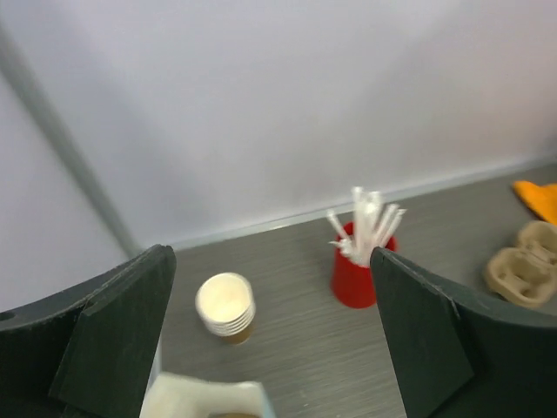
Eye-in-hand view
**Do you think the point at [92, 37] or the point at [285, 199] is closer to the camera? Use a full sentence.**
Weighing the point at [92, 37] against the point at [285, 199] for camera distance, the nearer is the point at [92, 37].

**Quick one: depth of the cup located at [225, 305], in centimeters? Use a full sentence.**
From where the picture was taken, the cup located at [225, 305] is about 56 centimeters away.

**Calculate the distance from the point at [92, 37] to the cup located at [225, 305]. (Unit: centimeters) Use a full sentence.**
Going straight from the point at [92, 37] to the cup located at [225, 305] covers 45 centimeters.

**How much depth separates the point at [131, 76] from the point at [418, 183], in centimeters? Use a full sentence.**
The point at [418, 183] is more remote from the camera than the point at [131, 76] by 36 centimeters.

